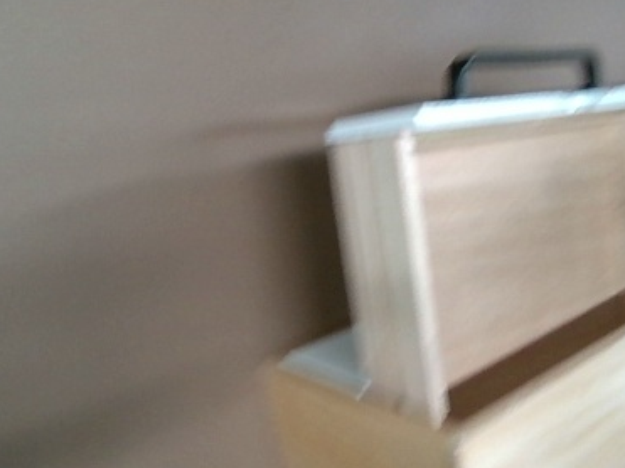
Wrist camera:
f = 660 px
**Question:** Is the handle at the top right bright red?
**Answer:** No, it's black.

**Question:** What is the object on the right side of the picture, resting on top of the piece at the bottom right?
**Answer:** It is a wooden drawer or box standing on its side.

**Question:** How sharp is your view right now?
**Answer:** Blurry and out of focus.

**Question:** Which is nearer in depth, pixel x=96, y=150 or the drawer located at x=529, y=239?
**Answer:** pixel x=96, y=150

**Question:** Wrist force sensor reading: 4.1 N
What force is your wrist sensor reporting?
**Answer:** My wrist force sensor is reporting 4.1 N.

